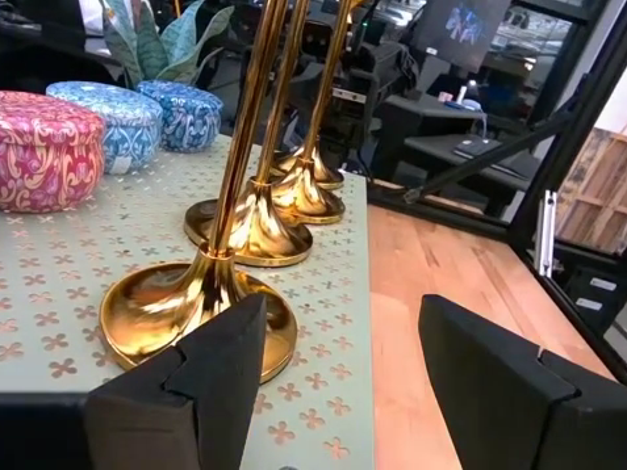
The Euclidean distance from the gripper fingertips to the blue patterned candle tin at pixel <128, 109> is 7.8 inches.
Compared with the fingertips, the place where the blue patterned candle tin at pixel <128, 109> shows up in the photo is higher.
